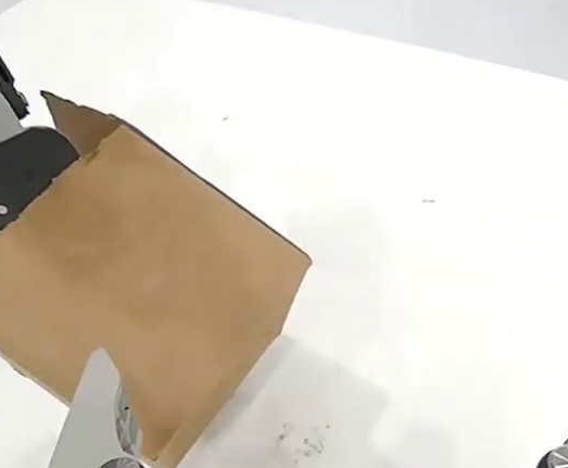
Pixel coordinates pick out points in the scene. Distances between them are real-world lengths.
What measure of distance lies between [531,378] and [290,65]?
321 millimetres

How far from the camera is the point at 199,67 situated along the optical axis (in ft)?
1.59

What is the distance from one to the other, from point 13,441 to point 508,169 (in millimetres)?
324

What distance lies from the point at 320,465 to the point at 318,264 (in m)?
0.12

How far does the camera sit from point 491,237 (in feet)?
0.97

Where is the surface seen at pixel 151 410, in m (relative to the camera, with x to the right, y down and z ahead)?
(-0.043, 0.056, 0.162)

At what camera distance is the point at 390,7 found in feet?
6.18

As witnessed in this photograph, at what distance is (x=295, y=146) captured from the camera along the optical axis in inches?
15.34

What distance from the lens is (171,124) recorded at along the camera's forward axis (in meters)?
0.44

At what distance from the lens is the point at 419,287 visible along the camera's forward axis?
286 mm

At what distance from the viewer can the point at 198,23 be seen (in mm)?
534

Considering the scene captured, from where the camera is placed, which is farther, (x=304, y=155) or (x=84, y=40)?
(x=84, y=40)

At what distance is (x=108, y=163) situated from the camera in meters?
0.19

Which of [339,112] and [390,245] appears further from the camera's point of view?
[339,112]

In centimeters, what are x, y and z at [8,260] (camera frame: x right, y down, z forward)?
(-8.3, 1.0, 16.9)

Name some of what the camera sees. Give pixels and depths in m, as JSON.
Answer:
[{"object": "brown corrugated cardboard carton", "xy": [149, 290], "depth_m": 0.176}]

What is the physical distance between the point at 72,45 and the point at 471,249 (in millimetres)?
449

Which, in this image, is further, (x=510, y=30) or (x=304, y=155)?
(x=510, y=30)
